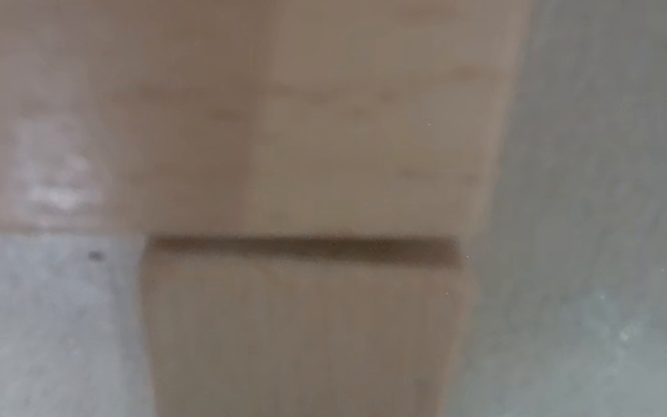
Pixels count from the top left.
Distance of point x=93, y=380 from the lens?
76 mm
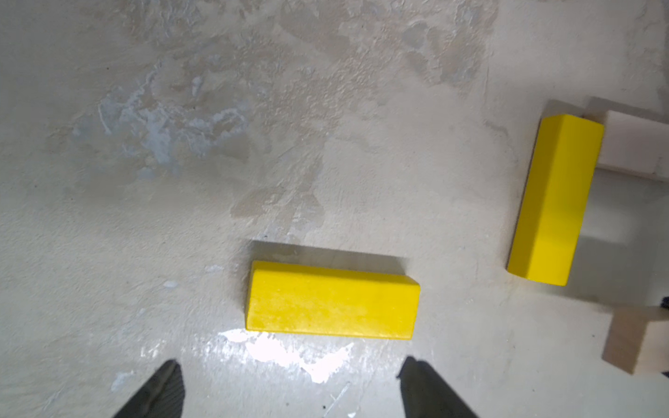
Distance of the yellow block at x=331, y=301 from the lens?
162 mm
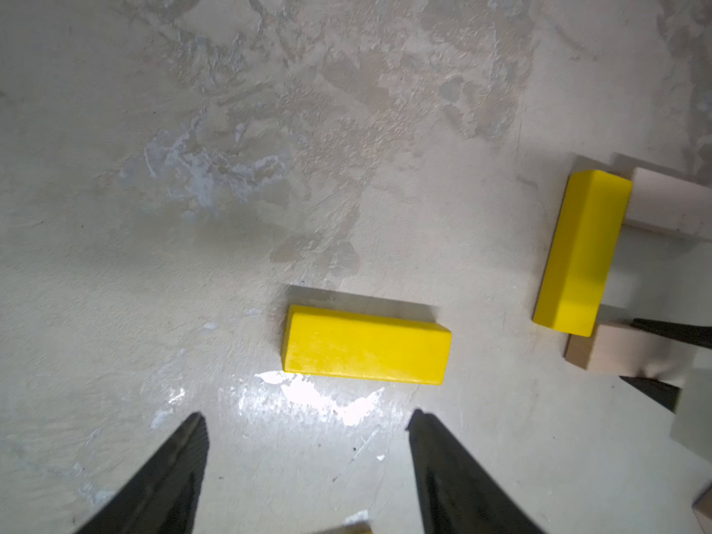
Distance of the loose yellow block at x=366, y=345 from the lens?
160 mm
